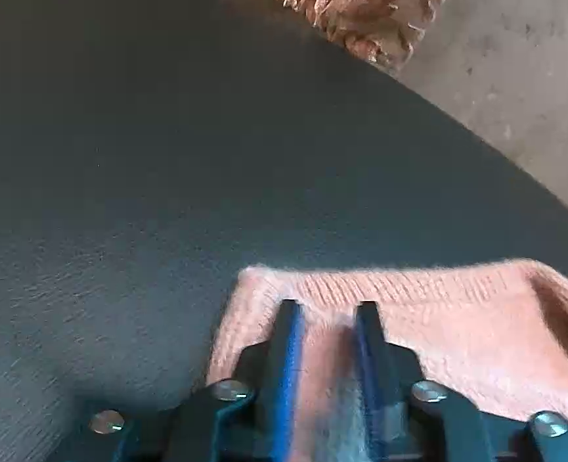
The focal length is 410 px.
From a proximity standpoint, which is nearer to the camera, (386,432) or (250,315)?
(386,432)

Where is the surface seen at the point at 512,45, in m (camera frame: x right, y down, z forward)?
(0.207, -0.168, 0.298)

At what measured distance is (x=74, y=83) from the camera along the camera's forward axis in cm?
14.7

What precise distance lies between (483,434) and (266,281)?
0.082 metres

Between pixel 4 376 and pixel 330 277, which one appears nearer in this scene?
pixel 4 376

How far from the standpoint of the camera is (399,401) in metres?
0.077

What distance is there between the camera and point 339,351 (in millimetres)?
121

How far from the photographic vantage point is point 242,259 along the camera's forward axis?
13.3cm

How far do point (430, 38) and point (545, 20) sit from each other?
0.371 feet

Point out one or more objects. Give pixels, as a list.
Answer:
- couch [41,154]
- sweater [468,338]

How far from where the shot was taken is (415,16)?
0.715 feet

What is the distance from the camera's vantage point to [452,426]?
0.064 m

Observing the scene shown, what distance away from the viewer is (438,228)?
0.177m

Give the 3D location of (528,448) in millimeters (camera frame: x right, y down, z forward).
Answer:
(45, 44, 59)

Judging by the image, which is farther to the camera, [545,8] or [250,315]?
[545,8]

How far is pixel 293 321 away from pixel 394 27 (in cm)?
20.4

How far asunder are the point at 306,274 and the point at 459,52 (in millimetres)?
306

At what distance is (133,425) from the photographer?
0.071 m
